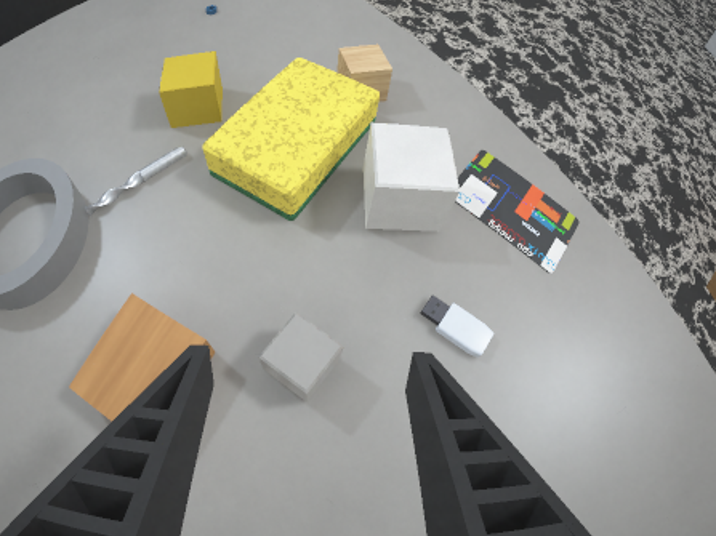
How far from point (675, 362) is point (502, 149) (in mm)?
195

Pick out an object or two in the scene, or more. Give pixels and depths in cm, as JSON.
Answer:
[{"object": "card", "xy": [516, 210], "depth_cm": 28.2}, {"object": "USB stick", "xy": [458, 325], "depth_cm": 23.7}, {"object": "sponge", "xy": [292, 136], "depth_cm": 25.2}, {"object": "block", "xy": [132, 356], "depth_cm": 19.3}, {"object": "cube", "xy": [409, 178], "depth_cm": 22.8}]

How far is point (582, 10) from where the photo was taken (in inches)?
69.71

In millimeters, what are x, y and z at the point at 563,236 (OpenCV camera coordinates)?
(138, -21, 279)

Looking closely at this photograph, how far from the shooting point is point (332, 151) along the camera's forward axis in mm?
254

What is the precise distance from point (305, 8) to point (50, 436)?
390 millimetres

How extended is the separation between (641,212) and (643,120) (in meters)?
0.488

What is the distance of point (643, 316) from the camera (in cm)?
26.1

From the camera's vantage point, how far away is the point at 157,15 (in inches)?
13.55

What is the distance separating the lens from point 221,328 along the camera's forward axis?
0.229 meters

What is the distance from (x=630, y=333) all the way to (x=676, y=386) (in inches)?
2.10

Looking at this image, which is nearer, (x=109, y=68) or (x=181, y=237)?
(x=181, y=237)

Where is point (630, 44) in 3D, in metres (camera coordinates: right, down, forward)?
(1.346, -1.065, 1.707)

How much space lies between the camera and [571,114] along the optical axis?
138.4 cm

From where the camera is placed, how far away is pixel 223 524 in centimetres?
18.6

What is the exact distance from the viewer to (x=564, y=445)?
0.221m

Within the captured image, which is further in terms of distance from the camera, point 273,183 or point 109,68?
point 109,68
